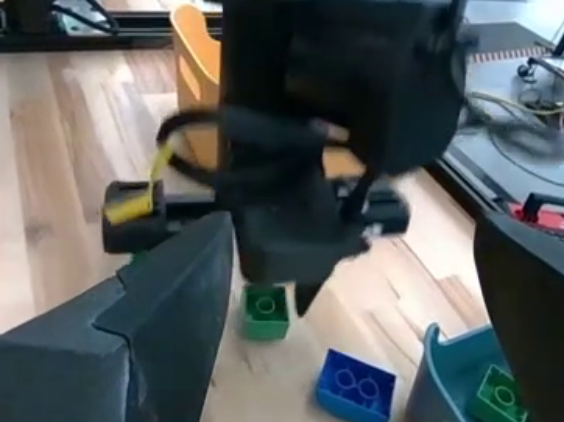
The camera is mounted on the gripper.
Question: Gripper needs to go left or right to reach the green block at (264,310)? Tell me briefly.
Answer: My answer: left.

Question: How much up-down offset separates the green block at (264,310) from the TCP's approach line in the tool frame? Use meters. A rough figure will do. Answer in a sentence.
Answer: Offset is 0.18 metres down.

Question: Robot, how far forward along the approach axis is the green block at (264,310) from your fingertips? Use meters. A rough figure will do. Tell me briefly.
Answer: About 0.20 metres, forward only.

